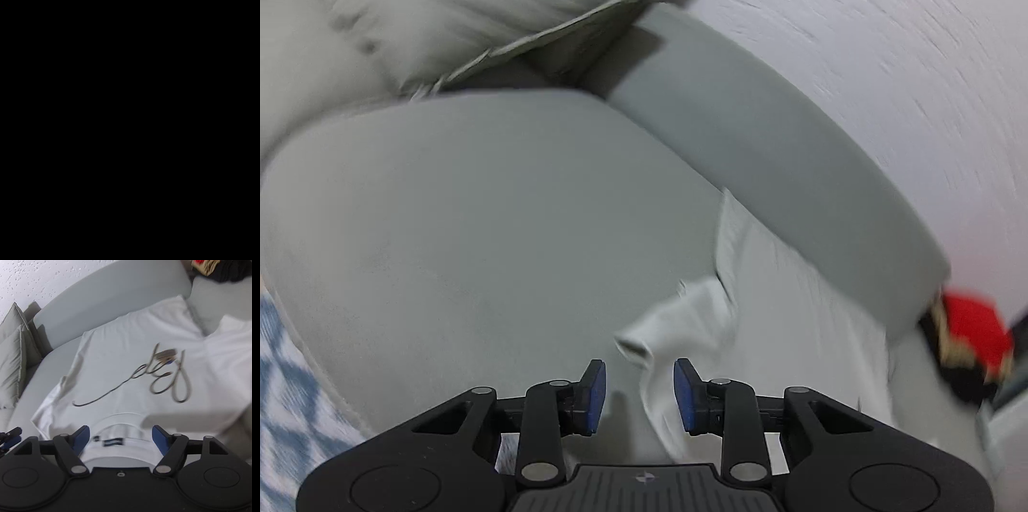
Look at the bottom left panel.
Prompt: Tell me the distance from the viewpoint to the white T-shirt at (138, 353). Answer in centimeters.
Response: approx. 35.2 centimeters

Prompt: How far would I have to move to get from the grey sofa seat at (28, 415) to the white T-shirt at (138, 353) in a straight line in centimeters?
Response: approx. 43.9 centimeters

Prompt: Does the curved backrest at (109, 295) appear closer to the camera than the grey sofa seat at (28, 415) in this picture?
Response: nope

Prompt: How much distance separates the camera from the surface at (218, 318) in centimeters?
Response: approx. 27.9 centimeters

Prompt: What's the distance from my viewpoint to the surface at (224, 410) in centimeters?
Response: approx. 16.8 centimeters

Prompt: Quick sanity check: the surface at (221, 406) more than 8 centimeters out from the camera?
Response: yep

